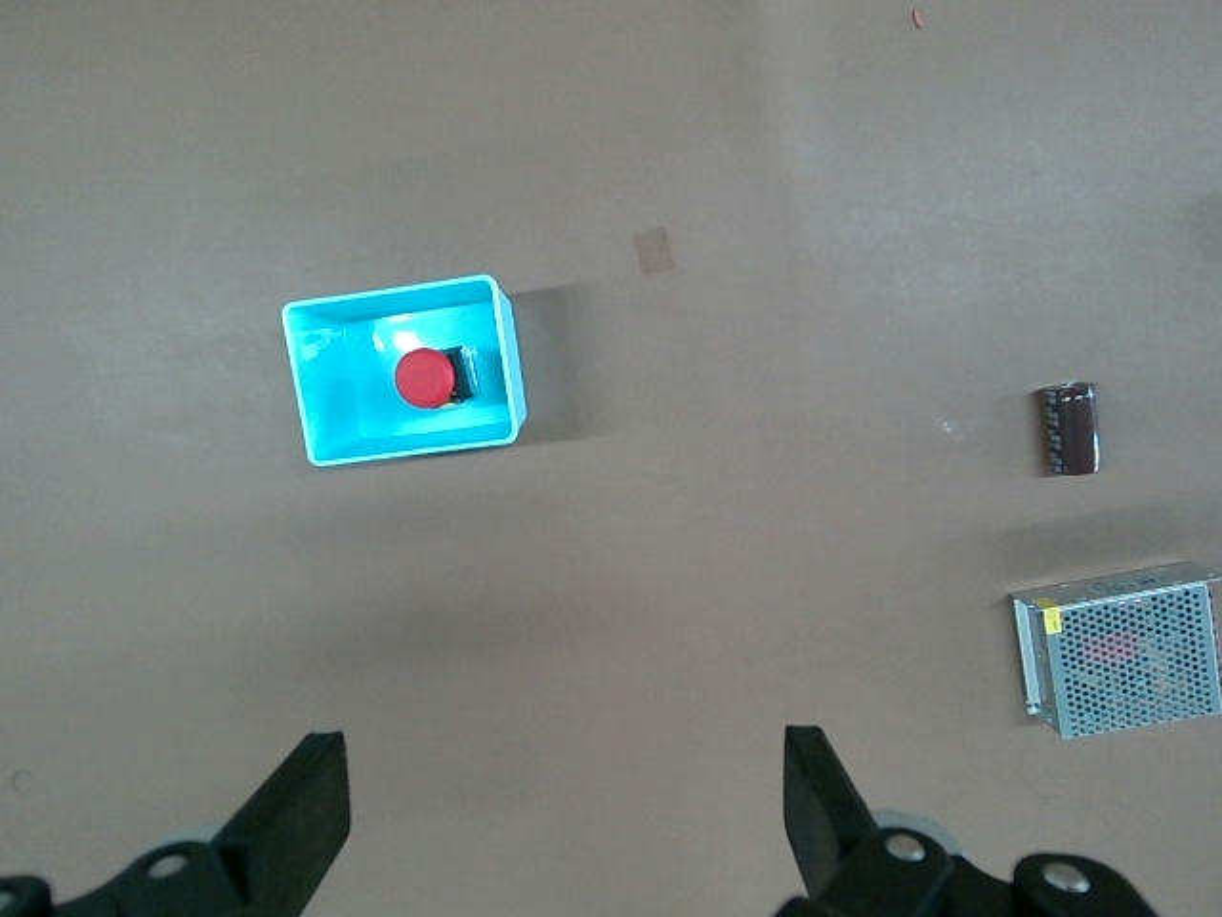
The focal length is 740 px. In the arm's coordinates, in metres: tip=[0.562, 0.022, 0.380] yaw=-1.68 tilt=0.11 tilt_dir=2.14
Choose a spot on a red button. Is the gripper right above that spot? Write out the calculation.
Red button: pixel (426, 381)
Where the gripper would land: (648, 468)
Gap right in the picture ≈ -0.136 m
Gap up in the picture ≈ 0.070 m
Picture right, in the arm's axes = (cos(yaw), sin(yaw)) = (cos(-1.68), sin(-1.68)) = (-0.109, -0.994)
Picture up, in the arm's axes = (-sin(yaw), cos(yaw)) = (0.994, -0.109)
Move = gap right × picture right + gap up × picture up = -0.136 × (-0.109, -0.994) + 0.070 × (0.994, -0.109) = (0.084, 0.128) m
Goal = tip + move = (0.562, 0.022) + (0.084, 0.128) = (0.646, 0.150) m
Length of the move = √(0.084² + 0.128²) = 0.153 m
Lined up (within 0.02 m)? 0.153 ≥ 0.02, so no
